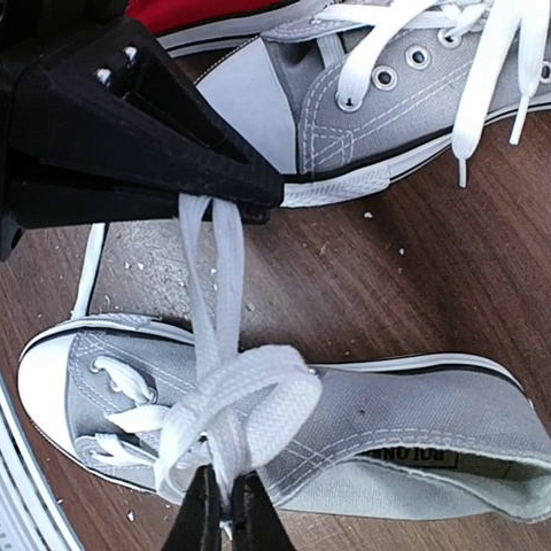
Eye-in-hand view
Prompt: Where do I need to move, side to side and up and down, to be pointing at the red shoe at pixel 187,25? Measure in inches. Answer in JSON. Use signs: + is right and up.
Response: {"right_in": -0.8, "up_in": 5.3}

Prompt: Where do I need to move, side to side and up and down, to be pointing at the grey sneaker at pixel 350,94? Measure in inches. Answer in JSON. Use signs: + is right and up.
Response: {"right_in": 1.7, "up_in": 3.7}

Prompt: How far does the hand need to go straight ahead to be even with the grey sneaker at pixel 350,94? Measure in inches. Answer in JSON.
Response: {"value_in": 2.8}

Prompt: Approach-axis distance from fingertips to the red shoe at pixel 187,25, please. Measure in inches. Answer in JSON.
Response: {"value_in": 6.1}

